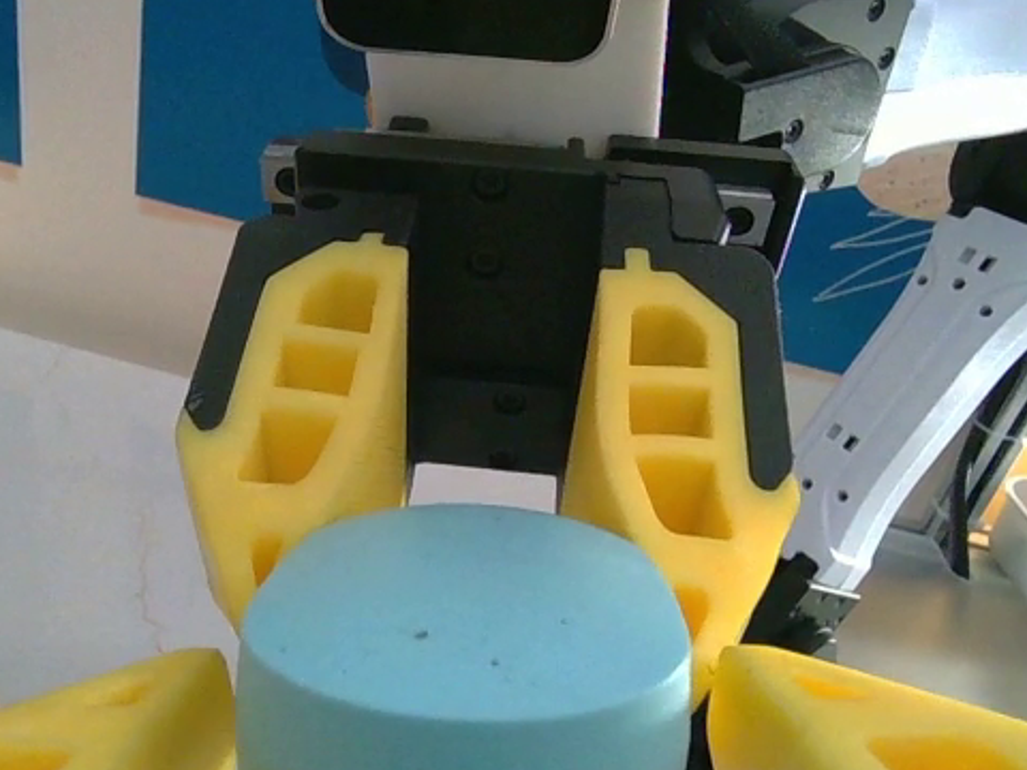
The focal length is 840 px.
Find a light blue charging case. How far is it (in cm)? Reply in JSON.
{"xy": [465, 698], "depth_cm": 6.6}
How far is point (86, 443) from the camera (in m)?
0.64
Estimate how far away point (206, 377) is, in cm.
11.0
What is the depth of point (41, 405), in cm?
67.0
